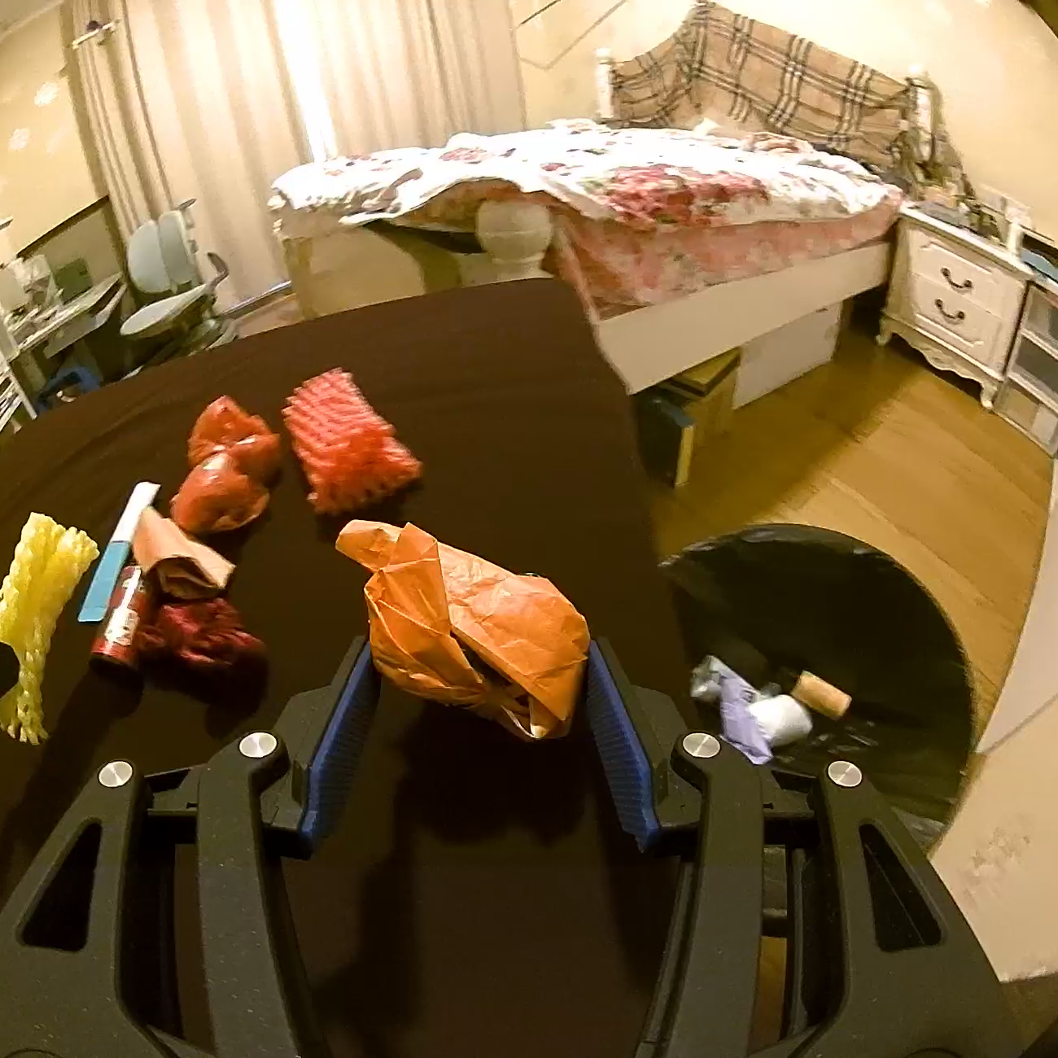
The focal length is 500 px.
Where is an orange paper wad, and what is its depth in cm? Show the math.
Position in the image: (438, 601)
Edge pixels: (365, 589), (581, 678)
Size in pixels = √((581 − 365)² + (678 − 589)²) = 234 px
True size ≈ 5.3 cm
Distance from the camera = focal length × true size ÷ size in pixels = 500 × 5.3 ÷ 234 = 11.3 cm
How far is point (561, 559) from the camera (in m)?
0.178
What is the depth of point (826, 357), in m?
1.261
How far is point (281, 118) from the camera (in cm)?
182.9
